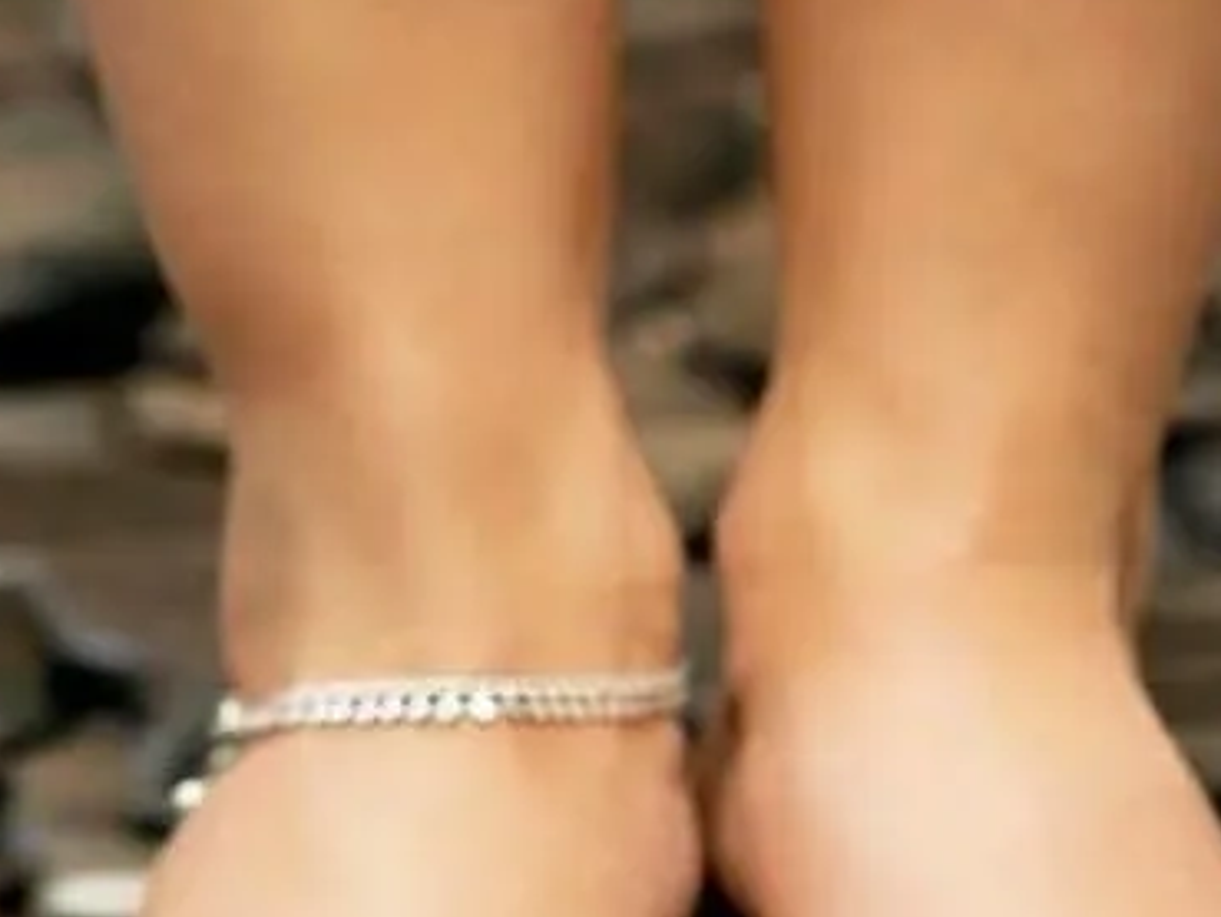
the anklet at <438, 710> camera range:
0.84 m.
the spot at pixel <895, 114> range from camera:
0.82 m.
depth at the spot at pixel <464, 77>:
0.81 m.
camera-to-spot at pixel <236, 51> distance:
0.80 m.
viewer distance to the spot at pixel <411, 673>:
0.84 m.
distance between the spot at pixel <464, 77> and the spot at pixel <411, 673>:
0.09 m.
